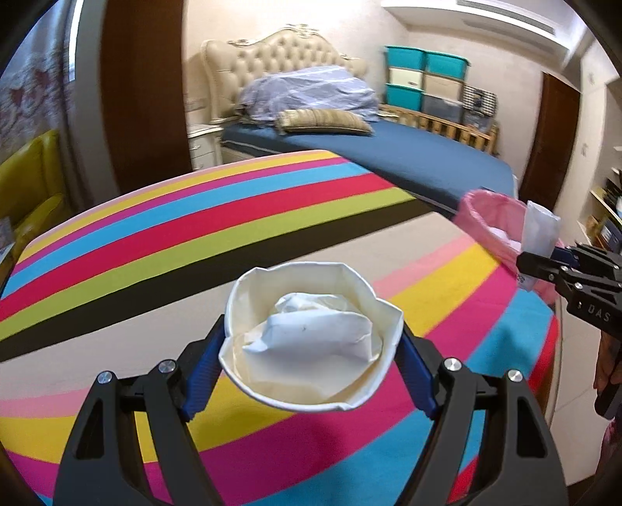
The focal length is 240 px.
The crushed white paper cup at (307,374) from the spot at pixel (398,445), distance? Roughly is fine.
Roughly 0.09 meters.
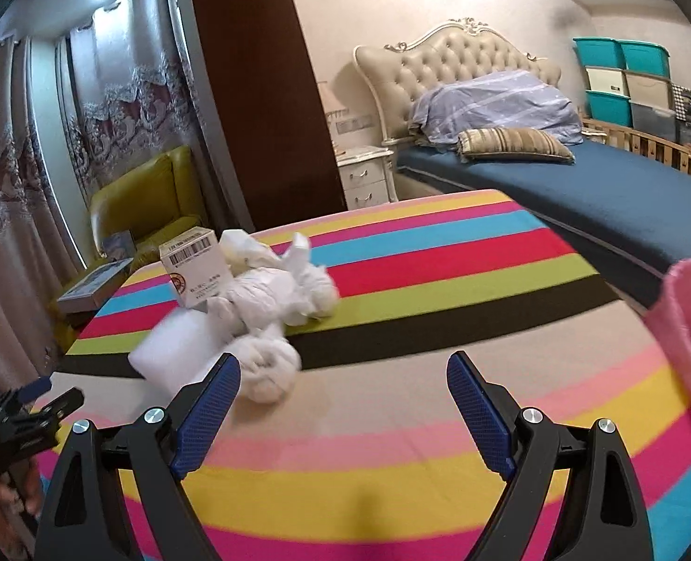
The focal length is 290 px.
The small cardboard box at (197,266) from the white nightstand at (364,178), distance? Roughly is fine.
Roughly 1.50 meters.
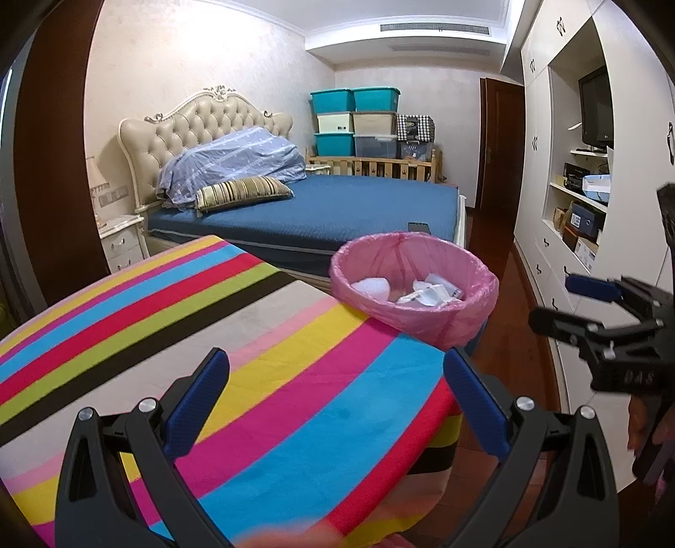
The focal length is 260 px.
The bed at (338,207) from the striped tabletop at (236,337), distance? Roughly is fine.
Roughly 1.05 meters.
